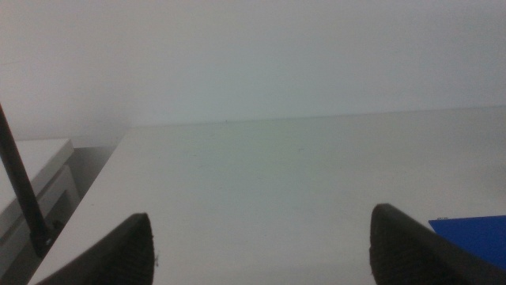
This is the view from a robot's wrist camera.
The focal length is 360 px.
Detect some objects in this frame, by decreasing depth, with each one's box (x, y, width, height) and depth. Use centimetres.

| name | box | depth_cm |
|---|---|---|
| white drawer cabinet | [0, 139, 80, 139] | 55.6 |
| black metal pole | [0, 104, 54, 153] | 44.6 |
| blue folder | [429, 215, 77, 55] | 34.6 |

